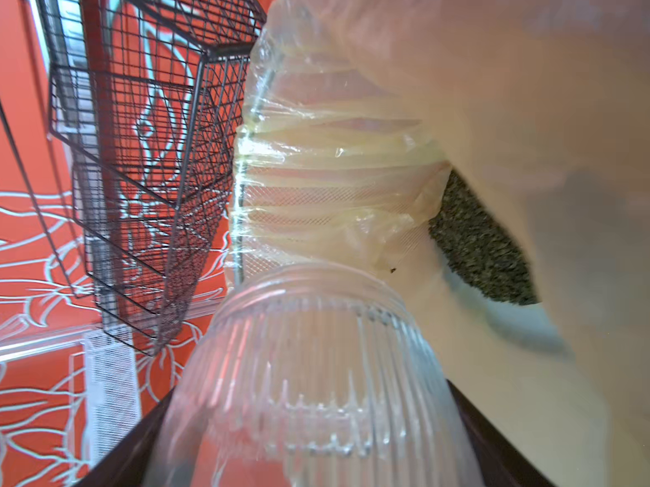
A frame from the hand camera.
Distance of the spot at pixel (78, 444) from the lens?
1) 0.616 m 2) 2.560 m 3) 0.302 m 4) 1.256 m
1)
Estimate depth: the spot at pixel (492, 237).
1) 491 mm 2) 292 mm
2)
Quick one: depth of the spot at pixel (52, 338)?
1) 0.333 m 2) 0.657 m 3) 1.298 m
2)
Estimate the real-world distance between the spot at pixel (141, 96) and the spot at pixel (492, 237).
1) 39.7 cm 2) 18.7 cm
1)
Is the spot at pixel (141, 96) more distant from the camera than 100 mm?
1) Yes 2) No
1)
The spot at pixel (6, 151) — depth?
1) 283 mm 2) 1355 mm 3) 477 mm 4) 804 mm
1)
